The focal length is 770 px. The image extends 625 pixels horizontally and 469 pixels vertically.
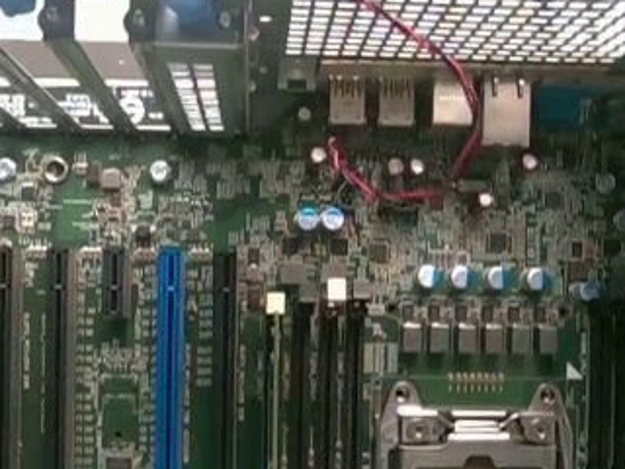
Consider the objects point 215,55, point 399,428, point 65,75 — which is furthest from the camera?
point 399,428

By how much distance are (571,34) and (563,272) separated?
0.325ft

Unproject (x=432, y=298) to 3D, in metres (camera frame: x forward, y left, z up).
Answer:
(0.298, -0.046, -0.025)

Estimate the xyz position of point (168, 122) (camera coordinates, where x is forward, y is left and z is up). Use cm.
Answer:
(27.5, 5.1, 4.0)

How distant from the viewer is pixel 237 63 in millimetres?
203

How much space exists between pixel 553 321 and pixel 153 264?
15.6cm

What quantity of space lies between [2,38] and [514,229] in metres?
0.20

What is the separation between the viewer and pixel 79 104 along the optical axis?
25.4cm

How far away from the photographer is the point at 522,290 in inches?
11.85

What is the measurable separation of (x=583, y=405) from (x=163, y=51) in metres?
0.21

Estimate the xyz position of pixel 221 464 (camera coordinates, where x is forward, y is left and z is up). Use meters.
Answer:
(0.278, 0.034, -0.085)

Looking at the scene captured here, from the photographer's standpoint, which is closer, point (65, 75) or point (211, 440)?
point (65, 75)

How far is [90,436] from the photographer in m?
0.28

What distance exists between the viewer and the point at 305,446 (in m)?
0.29

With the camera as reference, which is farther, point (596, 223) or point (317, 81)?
point (596, 223)

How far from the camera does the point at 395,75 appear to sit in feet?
0.92

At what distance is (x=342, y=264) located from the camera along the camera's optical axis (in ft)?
0.96

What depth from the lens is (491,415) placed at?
0.29 m

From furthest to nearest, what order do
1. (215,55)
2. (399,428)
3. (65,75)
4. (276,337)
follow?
(399,428) > (276,337) > (65,75) > (215,55)

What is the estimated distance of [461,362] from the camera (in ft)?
0.97

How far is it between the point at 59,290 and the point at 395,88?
0.471 ft

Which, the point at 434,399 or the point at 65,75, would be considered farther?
the point at 434,399
